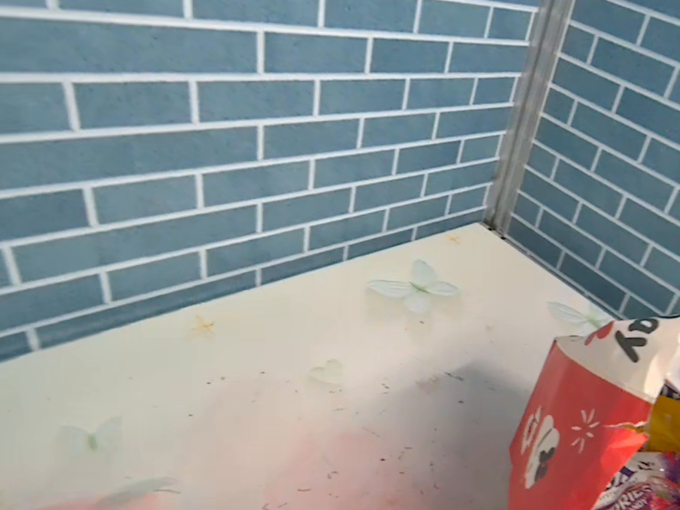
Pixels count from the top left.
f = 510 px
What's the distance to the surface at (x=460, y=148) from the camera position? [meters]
0.757
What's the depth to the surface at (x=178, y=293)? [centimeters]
61.2
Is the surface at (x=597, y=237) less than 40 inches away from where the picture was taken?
Yes.
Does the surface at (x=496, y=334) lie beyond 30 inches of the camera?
No.
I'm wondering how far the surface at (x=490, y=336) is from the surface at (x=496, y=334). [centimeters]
1.0
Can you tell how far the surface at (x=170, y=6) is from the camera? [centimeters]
47.7
